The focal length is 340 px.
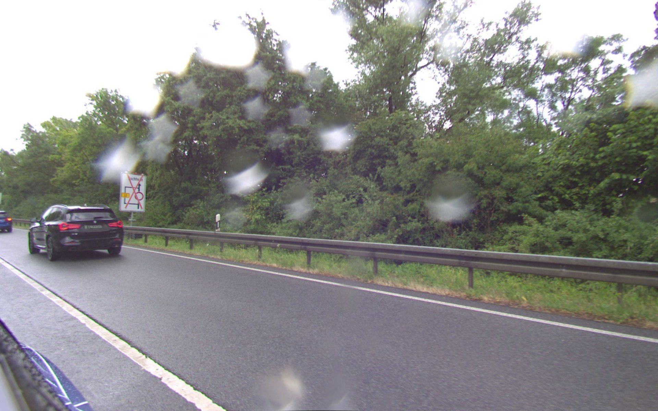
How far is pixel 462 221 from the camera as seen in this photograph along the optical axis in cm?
875

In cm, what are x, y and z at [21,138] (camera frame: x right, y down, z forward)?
(-4185, -884, 4736)

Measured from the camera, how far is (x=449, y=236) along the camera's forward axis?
8.77 metres

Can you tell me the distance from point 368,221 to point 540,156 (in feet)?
15.5

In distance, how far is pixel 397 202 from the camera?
873 cm

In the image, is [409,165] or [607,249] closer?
[607,249]

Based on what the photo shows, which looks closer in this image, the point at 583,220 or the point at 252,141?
the point at 583,220

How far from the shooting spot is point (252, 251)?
12.4 meters

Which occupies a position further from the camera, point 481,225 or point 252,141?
point 252,141

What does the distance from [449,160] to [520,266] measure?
445 centimetres

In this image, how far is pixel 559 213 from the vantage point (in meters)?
7.47

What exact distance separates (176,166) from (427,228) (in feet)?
60.4

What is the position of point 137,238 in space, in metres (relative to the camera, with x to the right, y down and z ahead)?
(-5.46, 0.96, 10.04)

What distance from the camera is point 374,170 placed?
12049 millimetres

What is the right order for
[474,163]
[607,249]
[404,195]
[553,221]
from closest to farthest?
1. [607,249]
2. [553,221]
3. [474,163]
4. [404,195]

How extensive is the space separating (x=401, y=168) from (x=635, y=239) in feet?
19.6

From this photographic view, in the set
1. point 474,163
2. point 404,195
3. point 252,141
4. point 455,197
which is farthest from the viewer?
point 252,141

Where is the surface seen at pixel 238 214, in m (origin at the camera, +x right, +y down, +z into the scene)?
(-3.33, 0.39, 13.37)

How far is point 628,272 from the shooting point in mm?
4573

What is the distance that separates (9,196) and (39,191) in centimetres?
1788

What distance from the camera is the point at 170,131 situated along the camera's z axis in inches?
711

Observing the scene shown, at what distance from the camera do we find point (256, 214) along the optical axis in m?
14.2

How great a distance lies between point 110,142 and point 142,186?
11316 millimetres
